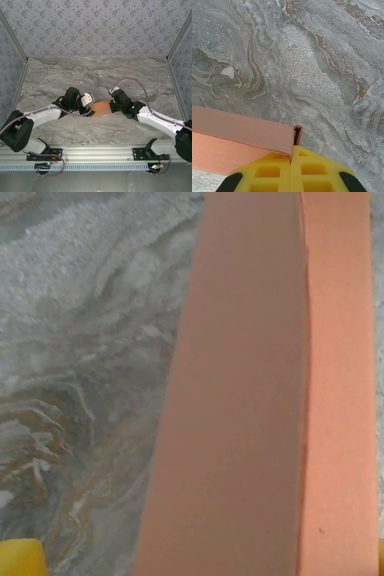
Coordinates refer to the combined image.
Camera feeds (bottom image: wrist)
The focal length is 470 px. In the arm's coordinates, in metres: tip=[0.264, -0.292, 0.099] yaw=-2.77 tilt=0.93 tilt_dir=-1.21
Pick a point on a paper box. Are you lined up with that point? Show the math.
Paper box: at (257, 414)
Where the gripper would land if lowered straight down: (199, 565)
Error right in the image ≈ 0.011 m
Error up in the image ≈ 0.025 m
Image right, in the arm's axes = (cos(yaw), sin(yaw)) = (cos(-2.77), sin(-2.77)) = (-0.932, -0.363)
Image up, in the arm's axes = (-sin(yaw), cos(yaw)) = (0.363, -0.932)
Move = error right * image right + error up * image up = 0.011 * (-0.932, -0.363) + 0.025 * (0.363, -0.932) = (-0.001, -0.027) m
Target = tip + move = (0.264, -0.292) + (-0.001, -0.027) = (0.263, -0.319) m
Length of the move = sqrt((-0.001)^2 + (-0.027)^2) = 0.027 m
Lined up (within 0.02 m)? 0.027 >= 0.02, so no
